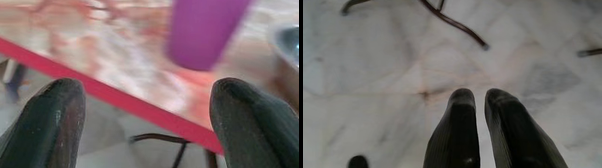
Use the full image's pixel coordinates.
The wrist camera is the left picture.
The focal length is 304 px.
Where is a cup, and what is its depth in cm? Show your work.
Pixel: (208, 17)
Edges: (172, 10), (235, 29)
Size in the image = √((235 - 172)² + (29 - 10)²) = 66 px
Physical size ≈ 5.8 cm
Distance = focal length · physical size / size in the image = 304 · 5.8 / 66 = 26.7 cm
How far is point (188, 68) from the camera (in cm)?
28.7
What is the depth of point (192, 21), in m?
0.261
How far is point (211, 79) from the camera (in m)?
0.279
